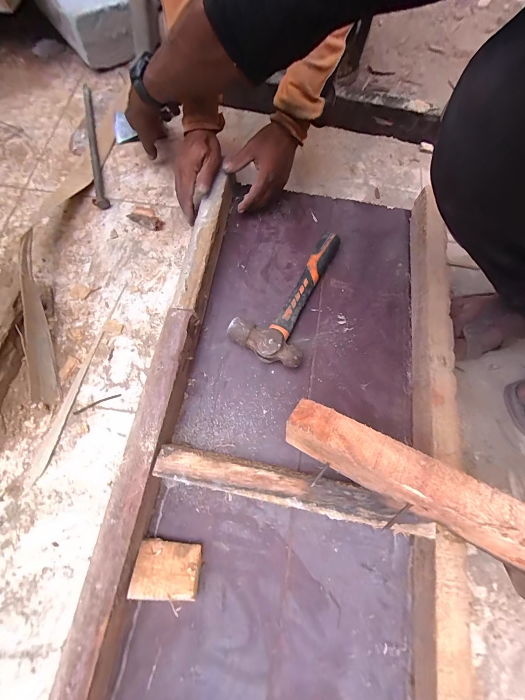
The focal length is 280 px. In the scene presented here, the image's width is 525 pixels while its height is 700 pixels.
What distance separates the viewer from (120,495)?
1.079 feet

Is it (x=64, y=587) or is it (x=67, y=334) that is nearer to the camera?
(x=64, y=587)

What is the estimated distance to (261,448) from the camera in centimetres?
39.8

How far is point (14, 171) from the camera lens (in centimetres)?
56.4

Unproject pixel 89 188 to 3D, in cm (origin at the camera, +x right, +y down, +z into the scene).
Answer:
(-33.7, -31.5, 54.6)

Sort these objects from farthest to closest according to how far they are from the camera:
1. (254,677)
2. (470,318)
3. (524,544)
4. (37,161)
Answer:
(37,161)
(470,318)
(254,677)
(524,544)

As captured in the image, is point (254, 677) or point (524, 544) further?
point (254, 677)

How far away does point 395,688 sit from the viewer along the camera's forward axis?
1.043 feet

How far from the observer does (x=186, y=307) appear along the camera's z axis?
40.4 cm

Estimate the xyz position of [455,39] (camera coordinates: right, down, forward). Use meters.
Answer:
(0.492, -0.791, 0.714)

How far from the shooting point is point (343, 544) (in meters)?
0.365

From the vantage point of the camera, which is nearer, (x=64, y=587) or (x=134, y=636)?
(x=134, y=636)

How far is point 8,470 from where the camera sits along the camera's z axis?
0.403 meters

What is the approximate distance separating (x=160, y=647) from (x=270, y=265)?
54.1 centimetres

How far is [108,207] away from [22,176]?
19.2 centimetres

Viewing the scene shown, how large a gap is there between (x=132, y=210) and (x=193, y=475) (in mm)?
495

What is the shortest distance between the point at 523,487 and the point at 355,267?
0.419 metres

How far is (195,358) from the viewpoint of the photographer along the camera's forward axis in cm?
43.5

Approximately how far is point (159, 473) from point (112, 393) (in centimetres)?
17.3

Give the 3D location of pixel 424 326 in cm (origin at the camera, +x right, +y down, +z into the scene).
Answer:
(24.2, -3.5, 42.0)

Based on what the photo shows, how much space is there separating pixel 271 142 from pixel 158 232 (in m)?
0.250

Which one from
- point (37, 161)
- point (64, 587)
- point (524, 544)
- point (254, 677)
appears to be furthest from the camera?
point (37, 161)

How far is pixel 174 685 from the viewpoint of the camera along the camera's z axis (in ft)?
1.051
